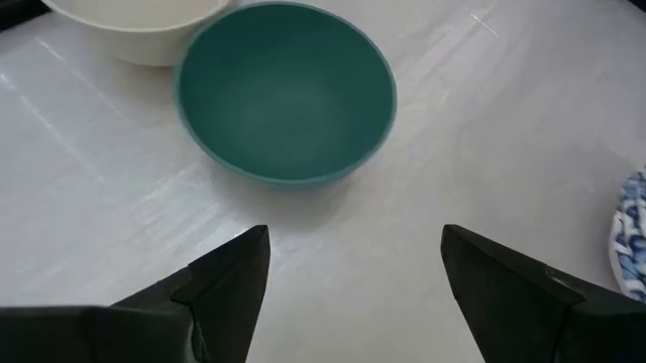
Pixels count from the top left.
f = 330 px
(1) How far off is the surface at (205, 234) from whoever took this picture?
[A] 241mm
[B] 431mm
[C] 135mm
[D] 770mm
Solution: A
(2) How far off is the surface at (483, 191) from whoever took this picture?
[A] 1200mm
[B] 2389mm
[C] 602mm
[D] 303mm
Solution: D
(3) How far off is the surface at (500, 95) from whoever took this picture?
[A] 689mm
[B] 357mm
Solution: B
(4) How far off is the surface at (146, 64) from whoever took this picture?
[A] 82mm
[B] 143mm
[C] 250mm
Solution: C
